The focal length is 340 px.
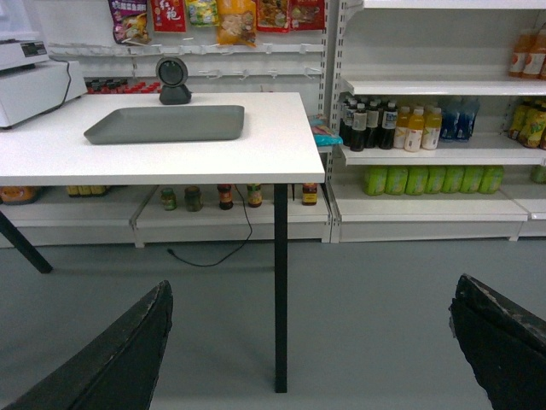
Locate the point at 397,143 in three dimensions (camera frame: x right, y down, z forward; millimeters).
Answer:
(559, -308, 1611)

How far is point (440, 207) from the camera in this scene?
1654mm

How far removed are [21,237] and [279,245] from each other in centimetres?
113.7

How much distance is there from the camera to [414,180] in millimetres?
1719

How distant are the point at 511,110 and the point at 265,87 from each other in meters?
1.275

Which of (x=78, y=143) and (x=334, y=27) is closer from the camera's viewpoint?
(x=78, y=143)

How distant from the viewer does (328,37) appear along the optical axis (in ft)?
5.302

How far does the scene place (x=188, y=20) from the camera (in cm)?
153.9

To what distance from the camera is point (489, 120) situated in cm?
179.1

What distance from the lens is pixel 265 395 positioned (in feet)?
3.407

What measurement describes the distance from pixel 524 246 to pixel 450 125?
690 mm

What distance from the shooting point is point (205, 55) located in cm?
162.0

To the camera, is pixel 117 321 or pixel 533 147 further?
pixel 533 147

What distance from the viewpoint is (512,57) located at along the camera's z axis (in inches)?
64.59

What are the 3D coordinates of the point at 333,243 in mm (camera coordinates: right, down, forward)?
(269, 166, 1705)

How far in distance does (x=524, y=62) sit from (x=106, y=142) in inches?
70.64

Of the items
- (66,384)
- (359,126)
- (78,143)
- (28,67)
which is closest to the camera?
(66,384)
